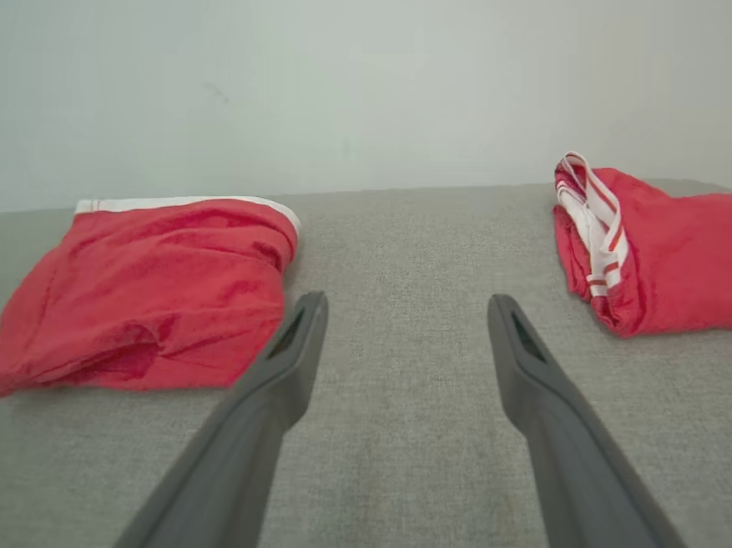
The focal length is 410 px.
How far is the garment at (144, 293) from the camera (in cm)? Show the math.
True size ≈ 15.2 cm
Edges: (9, 300), (281, 286)
Size in pixels = sqrt((281 - 9)^2 + (300 - 286)^2) = 272 px
Distance = focal length * true size / size in pixels = 410 * 15.2 / 272 = 22.9 cm
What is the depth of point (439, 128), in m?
0.577
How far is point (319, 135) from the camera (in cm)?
58.9
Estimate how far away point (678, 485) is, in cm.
16.1
